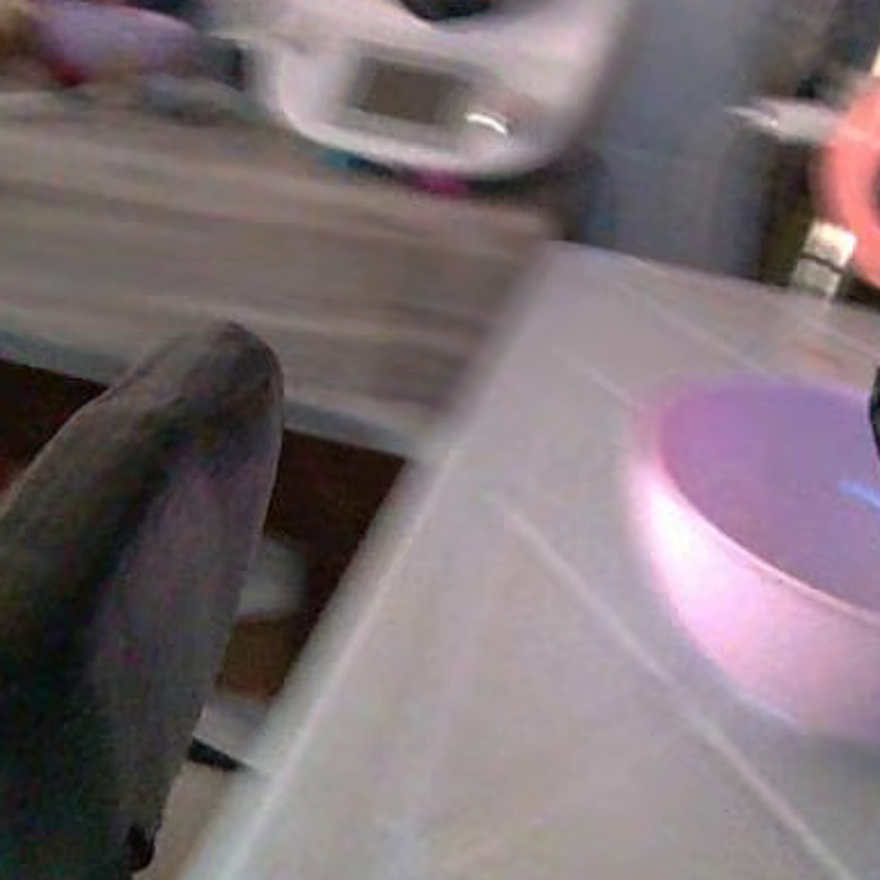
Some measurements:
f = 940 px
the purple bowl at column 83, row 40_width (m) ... 0.07
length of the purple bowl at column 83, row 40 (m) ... 0.14
